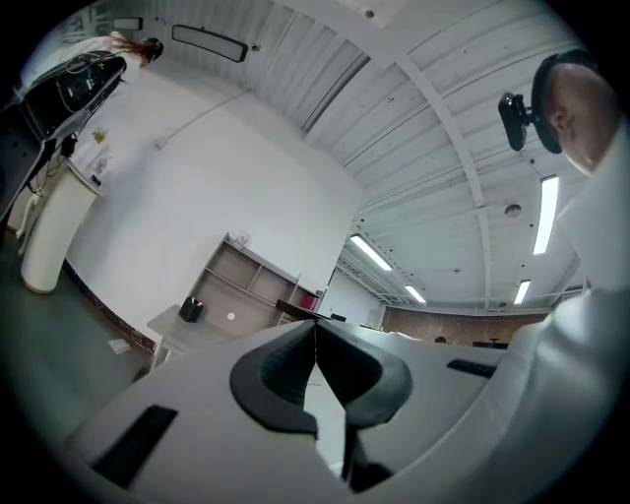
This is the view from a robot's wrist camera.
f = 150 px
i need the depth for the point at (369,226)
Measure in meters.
The depth is 2.551m.

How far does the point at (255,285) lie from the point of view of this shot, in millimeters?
The depth is 1015mm.

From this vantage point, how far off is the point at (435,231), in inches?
I'd say 77.4in.

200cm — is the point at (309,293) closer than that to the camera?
Yes

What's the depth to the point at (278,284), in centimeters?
Around 110.3cm.

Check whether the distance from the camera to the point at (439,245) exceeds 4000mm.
No

